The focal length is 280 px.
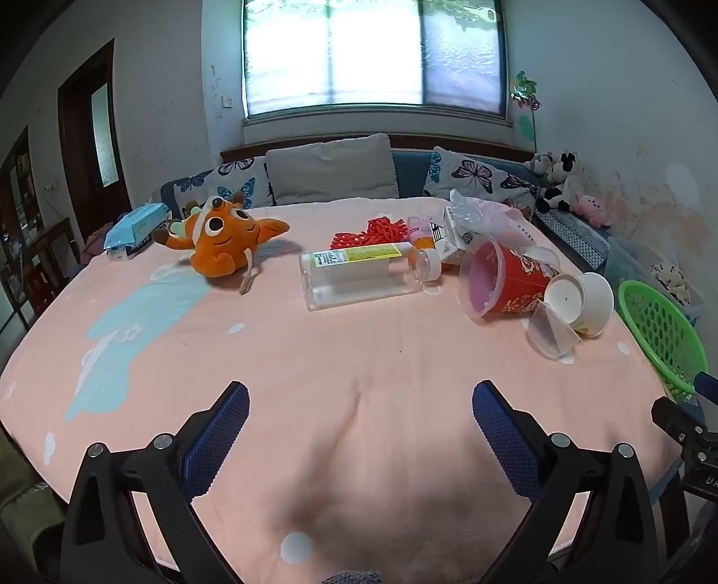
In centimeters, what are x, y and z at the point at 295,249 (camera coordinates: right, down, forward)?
(-10.3, -9.2, 44.3)

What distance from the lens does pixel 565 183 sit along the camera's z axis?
99.4 cm

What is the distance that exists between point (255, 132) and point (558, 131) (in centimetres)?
206.9

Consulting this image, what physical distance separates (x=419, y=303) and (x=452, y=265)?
9.8 cm

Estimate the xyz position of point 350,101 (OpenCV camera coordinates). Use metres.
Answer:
(-0.055, -1.516, 1.644)

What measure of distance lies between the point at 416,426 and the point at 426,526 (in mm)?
79

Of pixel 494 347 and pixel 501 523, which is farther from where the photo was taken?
pixel 494 347

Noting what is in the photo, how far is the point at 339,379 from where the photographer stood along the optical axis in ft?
0.761

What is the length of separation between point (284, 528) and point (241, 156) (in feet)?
6.028

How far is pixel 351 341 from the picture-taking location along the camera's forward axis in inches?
10.61

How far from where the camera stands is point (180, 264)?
433mm

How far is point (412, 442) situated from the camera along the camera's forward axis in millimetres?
181

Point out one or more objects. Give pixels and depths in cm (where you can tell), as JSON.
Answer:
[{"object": "clear bottle", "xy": [359, 278]}, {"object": "soft orange toy", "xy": [215, 242], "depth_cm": 34.7}]

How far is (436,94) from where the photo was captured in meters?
1.572

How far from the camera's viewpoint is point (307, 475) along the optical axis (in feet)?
0.534

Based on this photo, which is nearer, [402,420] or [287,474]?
[287,474]

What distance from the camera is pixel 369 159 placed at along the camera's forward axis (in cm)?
112.3

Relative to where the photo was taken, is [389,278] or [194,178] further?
[194,178]
